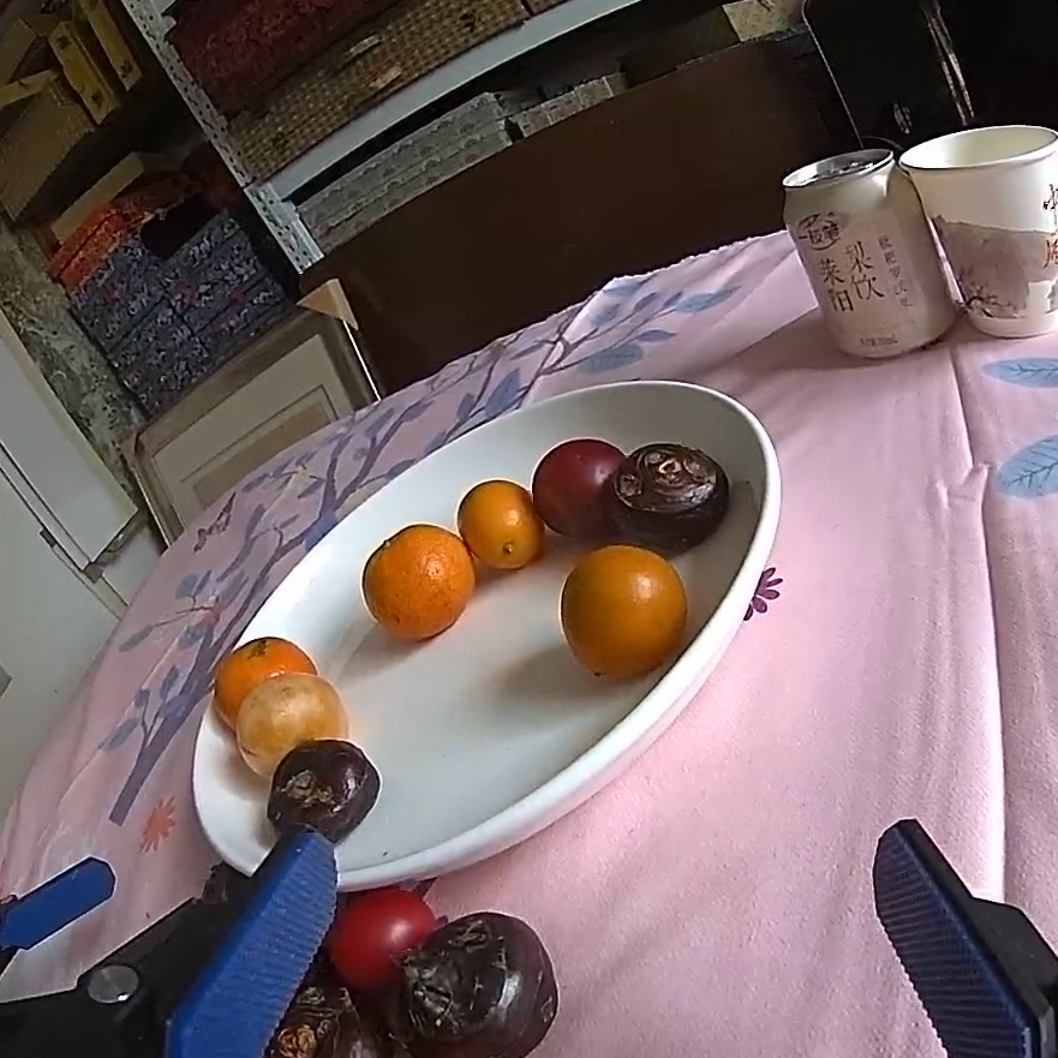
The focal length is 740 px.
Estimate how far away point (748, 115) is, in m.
0.859
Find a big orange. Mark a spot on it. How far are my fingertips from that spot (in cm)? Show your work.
Where the fingertips would meet: pixel (613, 835), depth ≈ 12.9 cm
Big orange: pixel (419, 578), depth ≈ 27.8 cm
Forward = object depth - fingertip depth = 27.8 - 12.9 = 14.9 cm
Right of the fingertips ≈ -7.3 cm
Down from the fingertips ≈ -5.7 cm
Total distance = √(forward² + right² + down²) = √(14.9² + (-7.3)² + (-5.7)²) = 17.5 cm
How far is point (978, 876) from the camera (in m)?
0.141
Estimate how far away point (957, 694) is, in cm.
17.7
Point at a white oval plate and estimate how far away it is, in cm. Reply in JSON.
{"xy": [485, 730], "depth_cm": 24.5}
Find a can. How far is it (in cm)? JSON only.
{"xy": [853, 215], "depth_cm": 26.4}
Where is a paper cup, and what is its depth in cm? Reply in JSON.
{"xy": [993, 183], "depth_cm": 21.8}
